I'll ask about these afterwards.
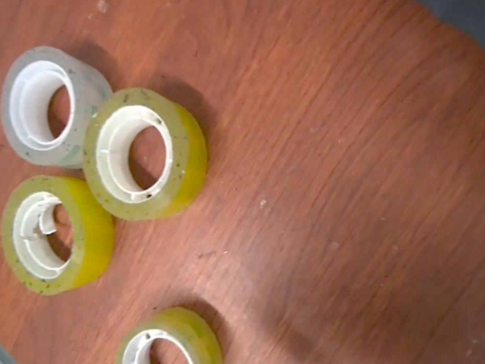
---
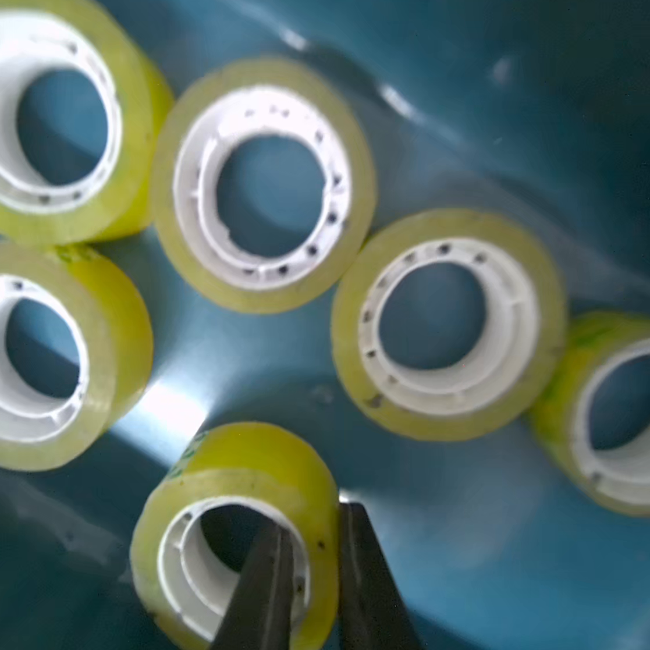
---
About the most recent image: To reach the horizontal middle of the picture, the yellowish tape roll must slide left.
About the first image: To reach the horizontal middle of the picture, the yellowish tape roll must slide right.
